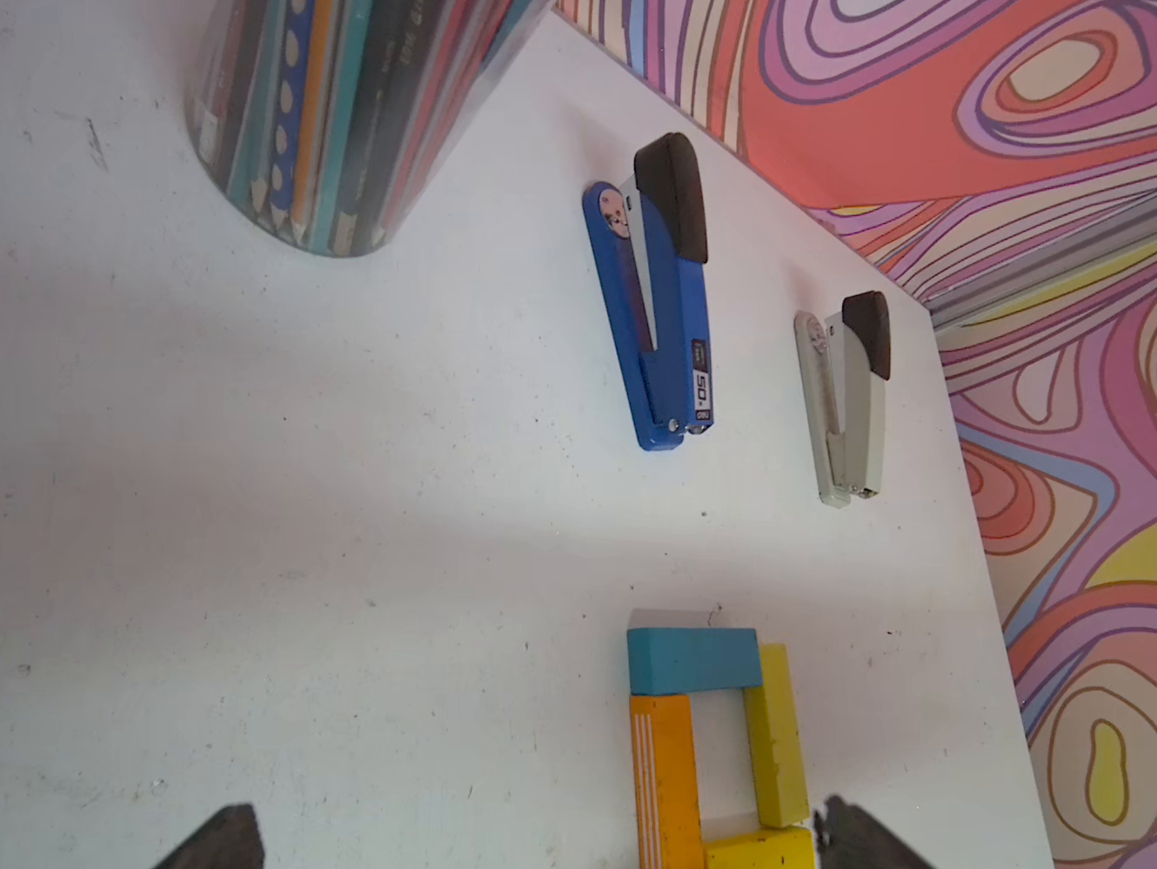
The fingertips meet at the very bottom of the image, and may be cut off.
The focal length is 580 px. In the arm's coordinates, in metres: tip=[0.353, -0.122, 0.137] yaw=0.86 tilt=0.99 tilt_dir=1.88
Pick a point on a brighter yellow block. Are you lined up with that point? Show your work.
Brighter yellow block: pixel (760, 868)
Going straight down, the gripper lands at: (302, 783)
Offset right in the image: about 0.218 m
Offset up in the image: about -0.047 m
Image right, in the arm's axes = (cos(yaw), sin(yaw)) = (cos(0.86), sin(0.86)) = (0.652, 0.758)
Image up, in the arm's axes = (-sin(yaw), cos(yaw)) = (-0.758, 0.652)
Move = offset right * image right + offset up * image up = 0.218 * (0.652, 0.758) + (-0.047) * (-0.758, 0.652) = (0.178, 0.135) m
Target = tip + move = (0.353, -0.122) + (0.178, 0.135) = (0.531, 0.013) m
Length of the move = sqrt(0.178^2 + 0.135^2) = 0.223 m
Lined up (within 0.02 m)? 0.223 >= 0.02, so no
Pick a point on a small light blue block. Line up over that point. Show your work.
Small light blue block: pixel (679, 657)
Going straight down, the gripper lands at: (302, 783)
Offset right in the image: about 0.166 m
Offset up in the image: about 0.044 m
Image right, in the arm's axes = (cos(yaw), sin(yaw)) = (cos(0.86), sin(0.86)) = (0.652, 0.758)
Image up, in the arm's axes = (-sin(yaw), cos(yaw)) = (-0.758, 0.652)
Move = offset right * image right + offset up * image up = 0.166 * (0.652, 0.758) + 0.044 * (-0.758, 0.652) = (0.075, 0.155) m
Target = tip + move = (0.353, -0.122) + (0.075, 0.155) = (0.428, 0.033) m
Length of the move = sqrt(0.075^2 + 0.155^2) = 0.172 m
Lined up to begin with (within 0.02 m)? 0.172 >= 0.02, so no
